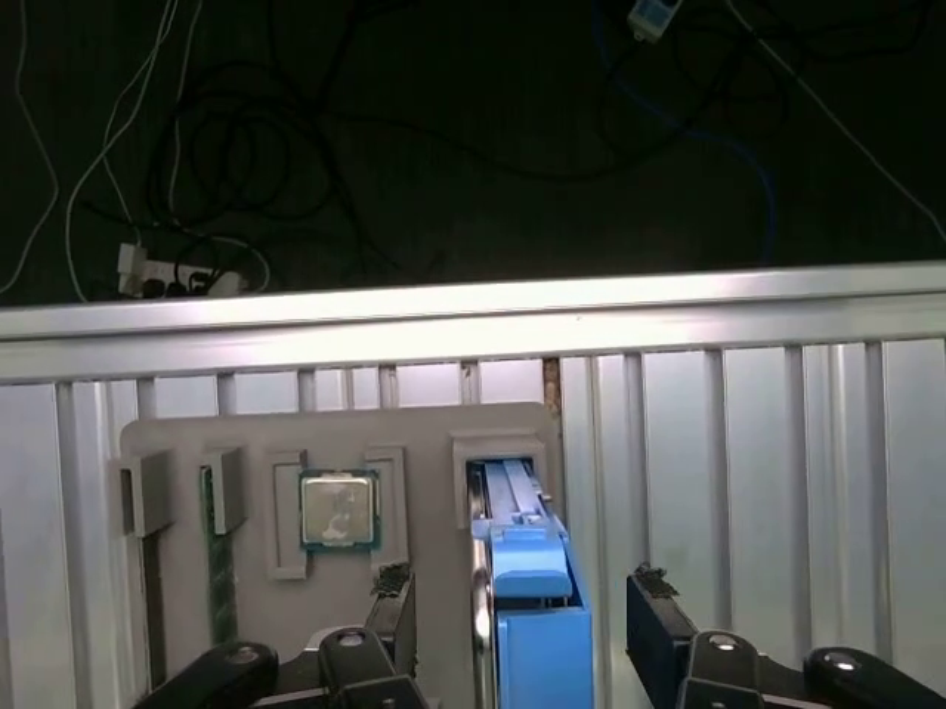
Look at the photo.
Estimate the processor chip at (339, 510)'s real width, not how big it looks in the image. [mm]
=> 35 mm
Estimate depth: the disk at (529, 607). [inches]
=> 5.0 in
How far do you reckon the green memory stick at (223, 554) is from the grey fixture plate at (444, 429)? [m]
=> 0.115 m
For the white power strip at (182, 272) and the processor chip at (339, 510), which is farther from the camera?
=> the white power strip
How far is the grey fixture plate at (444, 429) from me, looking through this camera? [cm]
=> 27.4 cm
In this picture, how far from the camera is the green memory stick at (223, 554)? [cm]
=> 26.5 cm
